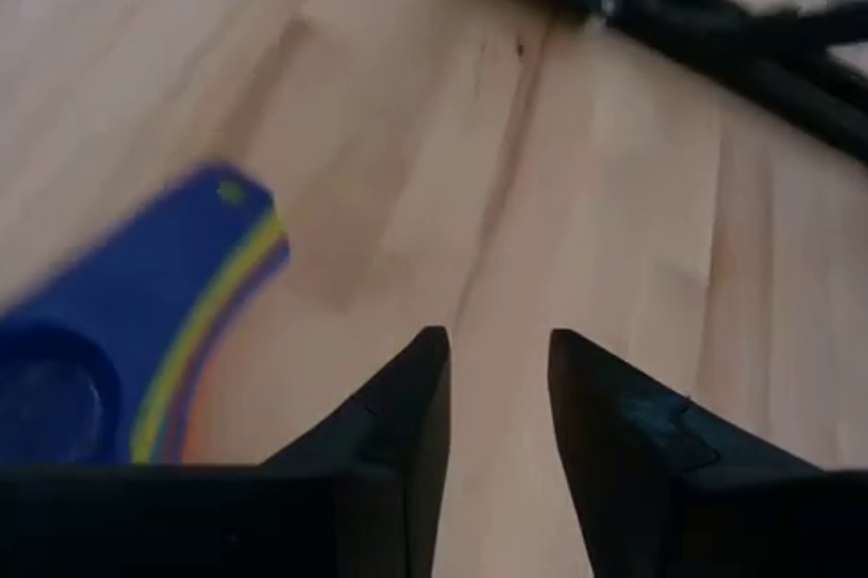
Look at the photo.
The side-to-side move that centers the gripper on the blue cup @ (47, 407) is one hundred twenty-six millimetres left.
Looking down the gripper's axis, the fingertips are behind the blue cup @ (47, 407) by forty-three millimetres.
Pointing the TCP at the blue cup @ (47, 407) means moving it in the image down.
